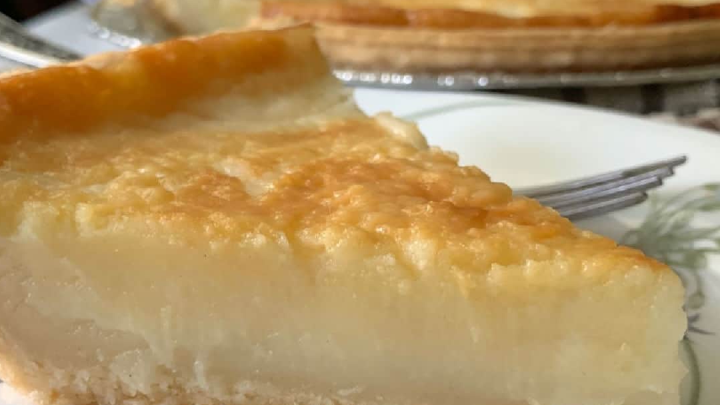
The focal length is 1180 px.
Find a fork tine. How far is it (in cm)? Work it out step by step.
Pixel: (601, 178)
Edges: (516, 191), (685, 159)
Size in the image = √((685 - 516)² + (191 - 159)²) = 172 px
Real size ≈ 3.3 cm
Depth = focal length × real size / size in the image = 1180 × 3.3 / 172 = 22.6 cm
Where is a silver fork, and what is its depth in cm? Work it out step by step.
Pixel: (603, 189)
Edges: (517, 193), (683, 161)
Size in the image = √((683 - 517)² + (193 - 161)²) = 169 px
Real size ≈ 3.3 cm
Depth = focal length × real size / size in the image = 1180 × 3.3 / 169 = 23.0 cm
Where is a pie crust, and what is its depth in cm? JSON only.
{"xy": [480, 1], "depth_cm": 33.8}
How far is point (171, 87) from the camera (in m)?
0.223
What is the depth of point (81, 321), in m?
0.196
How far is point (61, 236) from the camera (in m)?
0.189
